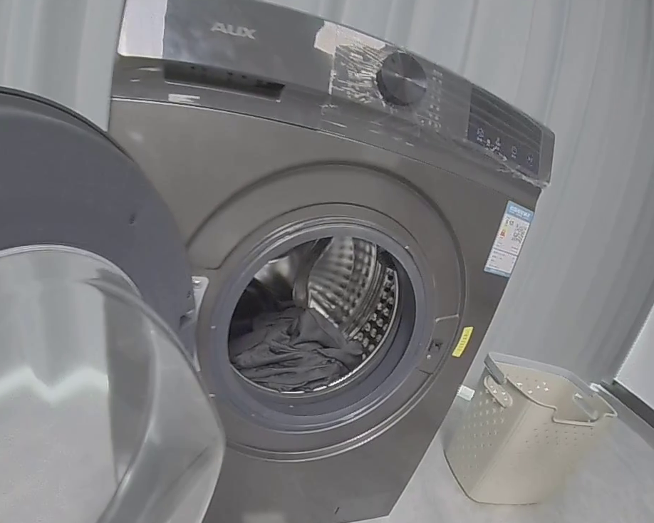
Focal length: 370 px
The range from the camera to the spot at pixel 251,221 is 16.7 in.
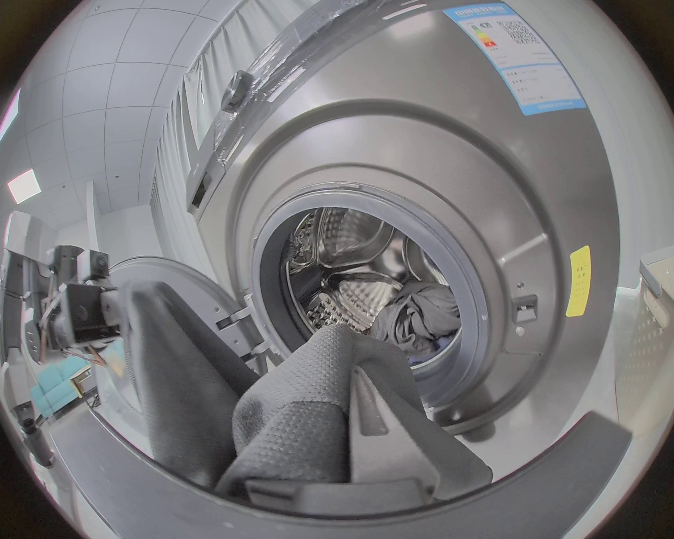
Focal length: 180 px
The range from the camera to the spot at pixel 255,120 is 6.5 in.
